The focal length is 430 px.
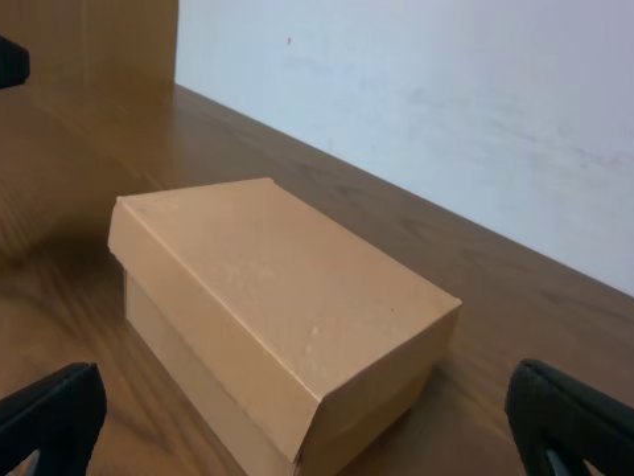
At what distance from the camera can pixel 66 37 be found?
0.819 meters

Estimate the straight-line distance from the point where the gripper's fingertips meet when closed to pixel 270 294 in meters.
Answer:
0.139

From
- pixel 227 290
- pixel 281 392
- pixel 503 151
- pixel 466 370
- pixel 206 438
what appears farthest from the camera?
pixel 503 151

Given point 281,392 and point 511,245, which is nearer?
point 281,392

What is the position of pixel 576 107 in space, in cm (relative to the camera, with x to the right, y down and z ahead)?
(31.5, -15.8, 52.8)

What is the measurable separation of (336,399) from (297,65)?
27.77 inches

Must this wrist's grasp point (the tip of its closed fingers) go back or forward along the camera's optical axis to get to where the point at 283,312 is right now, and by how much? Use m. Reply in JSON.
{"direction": "forward", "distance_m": 0.126}

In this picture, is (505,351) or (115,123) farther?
(115,123)

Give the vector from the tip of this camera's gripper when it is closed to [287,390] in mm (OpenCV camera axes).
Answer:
(-9, 33, 94)

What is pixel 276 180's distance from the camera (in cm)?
63.6

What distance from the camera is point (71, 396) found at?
0.083 meters

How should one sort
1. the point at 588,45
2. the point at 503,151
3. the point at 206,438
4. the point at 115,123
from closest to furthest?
the point at 206,438 → the point at 588,45 → the point at 503,151 → the point at 115,123

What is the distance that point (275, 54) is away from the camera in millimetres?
803

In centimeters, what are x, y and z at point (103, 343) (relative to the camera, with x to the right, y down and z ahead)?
(-15.8, 7.8, 31.0)

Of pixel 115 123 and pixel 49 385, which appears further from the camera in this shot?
pixel 115 123

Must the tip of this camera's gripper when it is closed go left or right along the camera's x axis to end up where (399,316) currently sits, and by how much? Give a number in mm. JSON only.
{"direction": "right", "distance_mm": 50}

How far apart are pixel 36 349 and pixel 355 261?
232mm

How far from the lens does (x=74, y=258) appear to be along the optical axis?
386 mm

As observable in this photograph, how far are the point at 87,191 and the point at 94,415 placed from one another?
47.2 cm

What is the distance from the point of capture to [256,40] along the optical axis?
824 millimetres

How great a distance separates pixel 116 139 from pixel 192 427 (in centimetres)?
52.5

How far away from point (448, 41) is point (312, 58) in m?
0.248

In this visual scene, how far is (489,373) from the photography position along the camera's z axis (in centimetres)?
36.9

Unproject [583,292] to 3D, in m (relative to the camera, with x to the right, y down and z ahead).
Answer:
(0.320, 0.066, 0.525)

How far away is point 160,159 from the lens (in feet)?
2.033

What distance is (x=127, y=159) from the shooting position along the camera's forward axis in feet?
1.957

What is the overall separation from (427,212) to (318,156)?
0.225m
